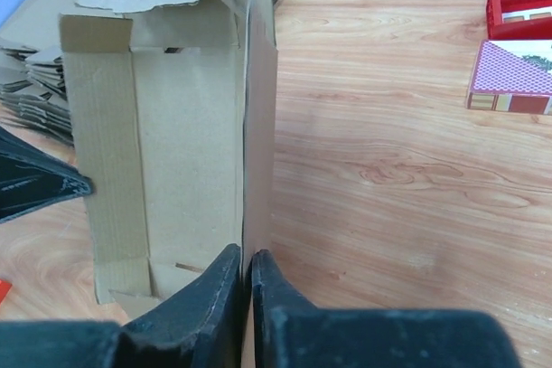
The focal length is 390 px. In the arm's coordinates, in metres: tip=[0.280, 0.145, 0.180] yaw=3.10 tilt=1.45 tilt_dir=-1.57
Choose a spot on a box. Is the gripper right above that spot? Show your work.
Box: pixel (538, 77)
Where the gripper would land: (326, 347)
Error right in the picture ≈ 0.196 m
Error up in the picture ≈ 0.193 m
Picture right, in the arm's axes = (cos(yaw), sin(yaw)) = (cos(3.10), sin(3.10)) = (-0.999, 0.042)
Picture up, in the arm's axes = (-sin(yaw), cos(yaw)) = (-0.042, -0.999)
Move = error right · picture right + error up · picture up = 0.196 · (-0.999, 0.042) + 0.193 · (-0.042, -0.999) = (-0.204, -0.185) m
New position = tip + move = (0.280, 0.145) + (-0.204, -0.185) = (0.076, -0.040) m
Distance to move = √((-0.204)² + (-0.185)²) = 0.275 m
Lined up (within 0.02 m)? 0.275 ≥ 0.02, so no
